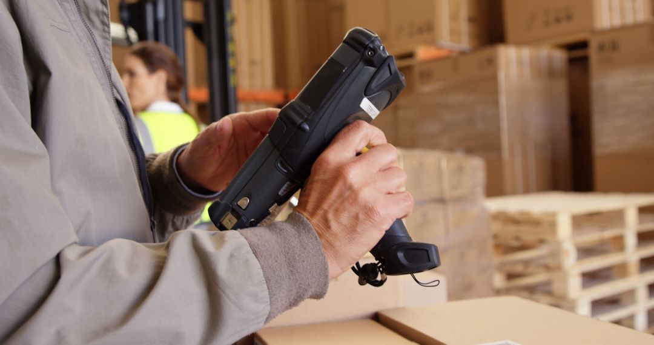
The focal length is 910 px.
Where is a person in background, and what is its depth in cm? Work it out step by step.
Pixel: (160, 101)
Edges: (141, 42), (198, 225)
Span in pixels = √((198 - 141)² + (225 - 42)²) = 192 px
Physical span ≈ 70.2 cm
Distance = focal length × physical span / span in pixels = 910 × 70.2 / 192 = 332.7 cm
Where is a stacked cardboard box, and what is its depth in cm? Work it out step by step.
Pixel: (493, 114)
Edges: (403, 95), (568, 134)
Span in pixels = √((568 - 403)² + (134 - 95)²) = 170 px
Physical span ≈ 75.0 cm
Distance = focal length × physical span / span in pixels = 910 × 75.0 / 170 = 401.5 cm
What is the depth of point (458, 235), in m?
2.901
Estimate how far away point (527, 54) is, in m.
3.987
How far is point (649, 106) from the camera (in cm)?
353.7
